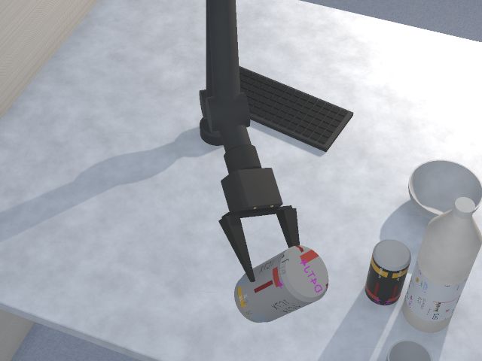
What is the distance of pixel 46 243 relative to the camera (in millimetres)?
1488

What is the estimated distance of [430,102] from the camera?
1741 millimetres

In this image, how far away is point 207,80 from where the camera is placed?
152.1 cm

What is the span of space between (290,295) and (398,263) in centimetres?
27.4

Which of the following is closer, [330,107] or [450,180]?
[450,180]

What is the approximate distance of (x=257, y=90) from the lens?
1.742 metres

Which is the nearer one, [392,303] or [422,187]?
[392,303]

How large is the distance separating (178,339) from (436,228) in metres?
0.490

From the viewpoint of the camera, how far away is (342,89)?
176.9 centimetres

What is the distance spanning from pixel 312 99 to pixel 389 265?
535mm

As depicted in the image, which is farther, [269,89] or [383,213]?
[269,89]

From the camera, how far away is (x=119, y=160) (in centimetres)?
162.7

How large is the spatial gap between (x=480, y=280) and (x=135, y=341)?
25.39 inches

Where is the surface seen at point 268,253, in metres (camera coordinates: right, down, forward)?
(0.053, 0.140, 1.473)

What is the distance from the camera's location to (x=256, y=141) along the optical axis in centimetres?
166.4

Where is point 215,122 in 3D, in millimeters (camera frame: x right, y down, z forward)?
(-42, -94, 1254)

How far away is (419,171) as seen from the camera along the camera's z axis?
5.072 ft
